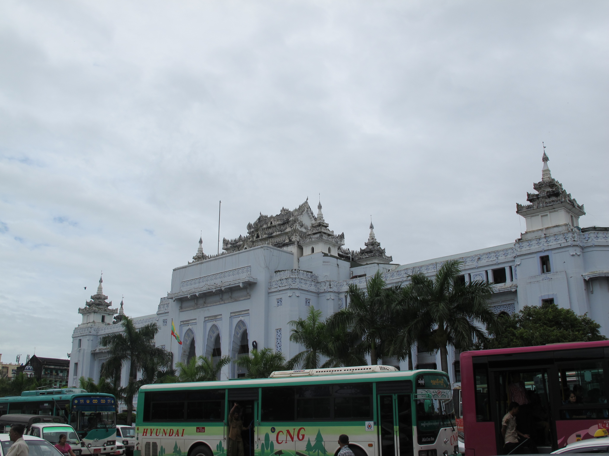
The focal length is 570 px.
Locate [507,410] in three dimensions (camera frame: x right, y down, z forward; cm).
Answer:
(451, 404, 1270)

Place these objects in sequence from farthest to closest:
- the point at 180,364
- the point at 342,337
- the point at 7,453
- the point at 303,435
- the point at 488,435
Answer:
the point at 180,364, the point at 342,337, the point at 303,435, the point at 488,435, the point at 7,453

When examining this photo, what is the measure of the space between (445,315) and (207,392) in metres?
12.3

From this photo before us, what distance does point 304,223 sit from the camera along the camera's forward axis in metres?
64.3

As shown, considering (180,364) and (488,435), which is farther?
(180,364)

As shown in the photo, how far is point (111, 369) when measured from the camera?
4409cm

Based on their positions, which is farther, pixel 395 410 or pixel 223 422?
pixel 223 422

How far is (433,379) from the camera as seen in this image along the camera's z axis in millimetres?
14641

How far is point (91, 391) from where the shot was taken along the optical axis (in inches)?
1884

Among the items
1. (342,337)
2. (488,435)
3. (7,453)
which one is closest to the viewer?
(7,453)

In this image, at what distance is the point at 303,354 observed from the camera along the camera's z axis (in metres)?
33.8

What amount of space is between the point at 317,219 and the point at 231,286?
11427 millimetres

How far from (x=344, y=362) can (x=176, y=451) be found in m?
14.6

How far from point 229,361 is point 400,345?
1897 centimetres

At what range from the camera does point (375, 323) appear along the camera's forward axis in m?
28.9

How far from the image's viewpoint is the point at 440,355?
29.7m

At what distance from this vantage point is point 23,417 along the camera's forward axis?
70.6 feet

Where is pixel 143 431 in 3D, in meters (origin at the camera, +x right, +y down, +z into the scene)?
(-5.15, 6.54, 18.36)

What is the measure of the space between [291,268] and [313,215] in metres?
19.5

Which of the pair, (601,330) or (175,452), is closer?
(175,452)

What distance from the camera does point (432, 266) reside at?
131 feet

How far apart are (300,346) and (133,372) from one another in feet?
43.8

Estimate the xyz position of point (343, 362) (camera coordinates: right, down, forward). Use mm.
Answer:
(2117, 7222, 30734)
